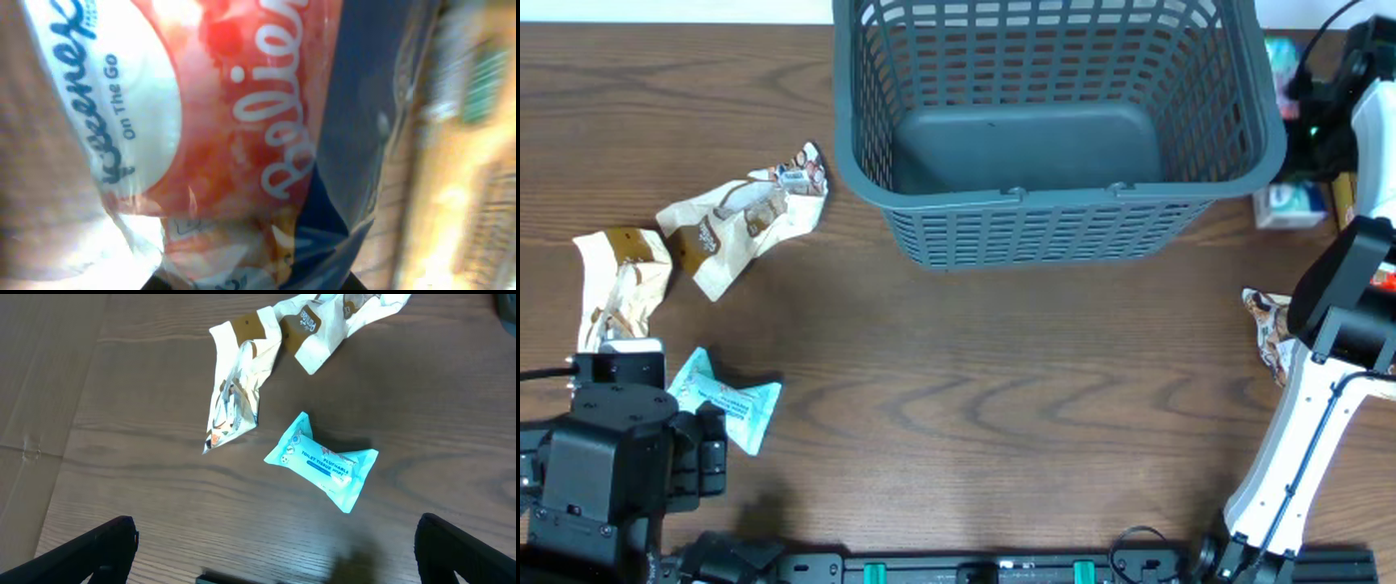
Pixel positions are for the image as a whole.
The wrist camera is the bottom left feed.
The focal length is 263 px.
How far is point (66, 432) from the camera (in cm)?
51.9
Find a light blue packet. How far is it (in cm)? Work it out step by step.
Location: (323, 461)
Endpoints: (284, 432), (363, 483)
Size in the image = sqrt((363 - 284)^2 + (483 - 432)^2) = 94 px
True size ≈ 11.9 cm
Distance from the camera = focal length * true size / size in the image = 263 * 11.9 / 94 = 33.3 cm
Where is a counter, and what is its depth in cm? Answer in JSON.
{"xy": [161, 527], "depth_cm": 41.5}
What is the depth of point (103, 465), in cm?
48.0
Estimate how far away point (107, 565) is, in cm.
7.8
